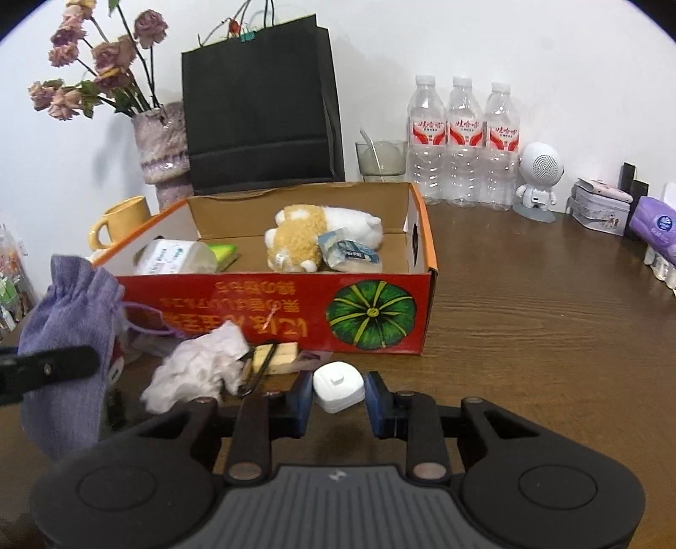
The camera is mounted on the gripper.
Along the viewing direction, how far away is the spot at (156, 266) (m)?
About 0.28 m

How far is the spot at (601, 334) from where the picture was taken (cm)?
About 22 cm

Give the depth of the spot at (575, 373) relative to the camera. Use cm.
About 19 cm

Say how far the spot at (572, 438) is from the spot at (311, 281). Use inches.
About 8 in

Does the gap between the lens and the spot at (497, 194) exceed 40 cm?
Yes

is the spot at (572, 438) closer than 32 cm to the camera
Yes

